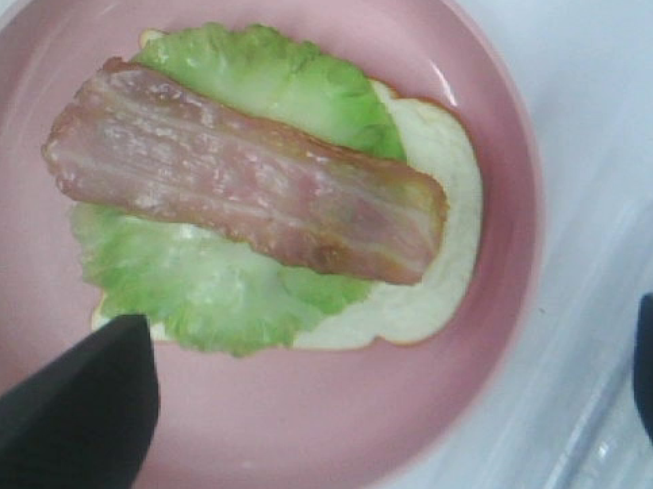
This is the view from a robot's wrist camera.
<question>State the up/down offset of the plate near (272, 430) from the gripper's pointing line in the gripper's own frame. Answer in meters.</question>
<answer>down: 0.109 m</answer>
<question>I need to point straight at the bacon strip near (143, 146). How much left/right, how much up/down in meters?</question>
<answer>left: 0.079 m, up: 0.000 m</answer>
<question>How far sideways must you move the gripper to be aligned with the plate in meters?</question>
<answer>left: 0.041 m</answer>
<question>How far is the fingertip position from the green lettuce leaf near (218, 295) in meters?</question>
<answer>0.127 m</answer>
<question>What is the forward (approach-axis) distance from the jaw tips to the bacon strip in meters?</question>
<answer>0.117 m</answer>
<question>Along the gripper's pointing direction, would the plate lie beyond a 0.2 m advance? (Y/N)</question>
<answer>N</answer>
